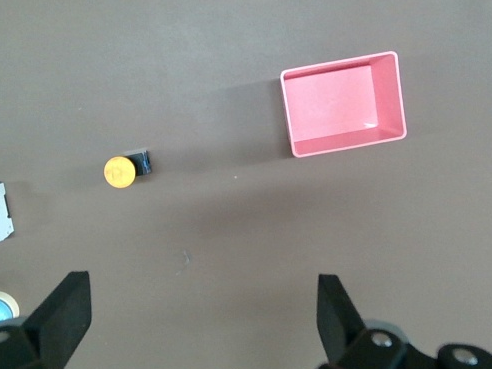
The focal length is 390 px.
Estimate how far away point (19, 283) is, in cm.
56.9
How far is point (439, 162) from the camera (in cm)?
55.4
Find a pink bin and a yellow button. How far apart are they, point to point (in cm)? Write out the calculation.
Pink bin: at (343, 104), depth: about 53.9 cm
Yellow button: at (118, 169), depth: about 46.3 cm
Offset in the image plane: about 30.3 cm
Depth offset = 53.9 - 46.3 = 7.6 cm
Straight-line distance = sqrt(offset in the image plane^2 + depth offset^2) = sqrt(30.3^2 + 7.6^2) = 31.2 cm
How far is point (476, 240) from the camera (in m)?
0.57
